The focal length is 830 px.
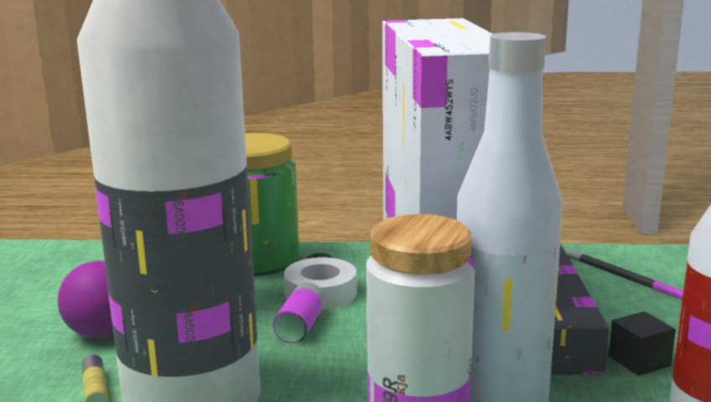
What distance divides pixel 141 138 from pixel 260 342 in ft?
0.721

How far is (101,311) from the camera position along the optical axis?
58.7 cm

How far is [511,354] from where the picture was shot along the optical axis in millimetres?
481

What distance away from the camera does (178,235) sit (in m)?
0.459

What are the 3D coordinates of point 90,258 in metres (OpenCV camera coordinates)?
(-0.241, 0.052, 0.758)

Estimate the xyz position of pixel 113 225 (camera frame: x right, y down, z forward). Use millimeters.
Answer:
(-136, 14, 466)

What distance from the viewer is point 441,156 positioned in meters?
0.511

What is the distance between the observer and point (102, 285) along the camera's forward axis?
23.22 inches

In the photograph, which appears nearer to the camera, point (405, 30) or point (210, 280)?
point (210, 280)

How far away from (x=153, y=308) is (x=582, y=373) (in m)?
0.284

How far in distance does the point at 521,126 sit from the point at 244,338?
20.8 centimetres

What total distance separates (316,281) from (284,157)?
11.1 centimetres

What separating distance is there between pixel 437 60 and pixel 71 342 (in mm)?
339

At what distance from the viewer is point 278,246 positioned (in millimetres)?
709

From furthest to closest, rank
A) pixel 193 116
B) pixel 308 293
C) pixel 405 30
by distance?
pixel 308 293, pixel 405 30, pixel 193 116

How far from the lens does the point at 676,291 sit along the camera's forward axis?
0.662 metres

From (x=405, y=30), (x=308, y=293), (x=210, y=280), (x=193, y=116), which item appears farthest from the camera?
(x=308, y=293)

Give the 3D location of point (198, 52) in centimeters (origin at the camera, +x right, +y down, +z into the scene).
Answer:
(-8.2, -7.8, 43.4)

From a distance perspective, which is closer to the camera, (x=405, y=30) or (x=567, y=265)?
(x=405, y=30)

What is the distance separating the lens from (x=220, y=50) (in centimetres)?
44.5

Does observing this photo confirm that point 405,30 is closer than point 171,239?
No

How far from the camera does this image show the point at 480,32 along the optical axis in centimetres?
57.3

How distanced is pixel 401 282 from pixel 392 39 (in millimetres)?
223
